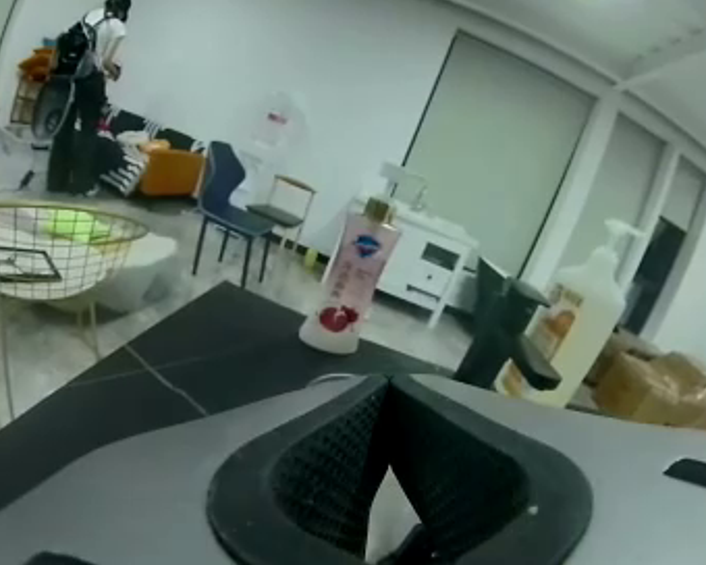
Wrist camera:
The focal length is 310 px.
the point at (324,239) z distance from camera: 10 ft
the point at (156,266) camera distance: 4 ft
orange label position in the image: (572,318)
